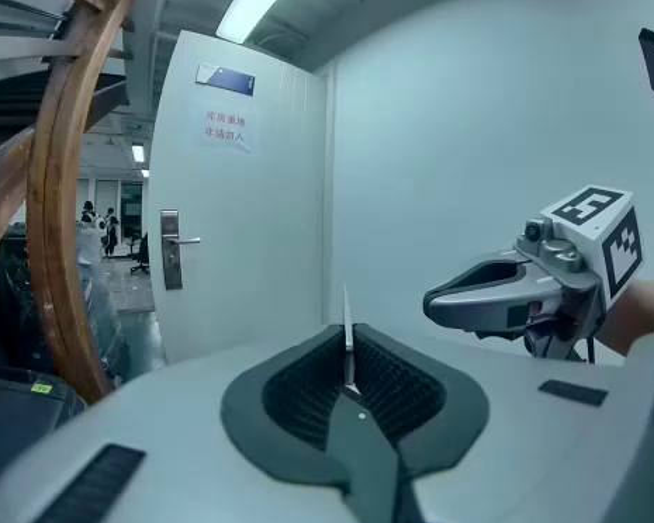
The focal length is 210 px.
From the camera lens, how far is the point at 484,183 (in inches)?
23.90

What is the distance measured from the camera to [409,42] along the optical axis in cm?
63.8

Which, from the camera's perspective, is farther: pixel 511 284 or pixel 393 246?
pixel 393 246

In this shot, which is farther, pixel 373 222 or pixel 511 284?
pixel 373 222

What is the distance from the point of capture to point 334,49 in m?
0.96

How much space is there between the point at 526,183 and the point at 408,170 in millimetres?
469

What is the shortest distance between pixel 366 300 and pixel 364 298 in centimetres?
1.0

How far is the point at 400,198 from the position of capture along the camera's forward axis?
34.25 inches

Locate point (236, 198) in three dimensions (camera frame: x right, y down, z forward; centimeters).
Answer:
(-43.0, -28.5, 94.2)

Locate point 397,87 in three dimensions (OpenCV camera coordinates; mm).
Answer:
(320, -806, 752)

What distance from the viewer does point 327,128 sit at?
110.6cm

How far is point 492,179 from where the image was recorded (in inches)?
22.94

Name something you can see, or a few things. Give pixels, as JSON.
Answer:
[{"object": "key", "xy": [349, 335]}]

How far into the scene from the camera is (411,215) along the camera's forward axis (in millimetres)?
847

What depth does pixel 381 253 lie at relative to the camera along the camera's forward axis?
99.0cm

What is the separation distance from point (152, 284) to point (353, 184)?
1050 millimetres

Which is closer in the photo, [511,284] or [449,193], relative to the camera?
[511,284]

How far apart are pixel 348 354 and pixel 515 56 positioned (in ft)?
3.47
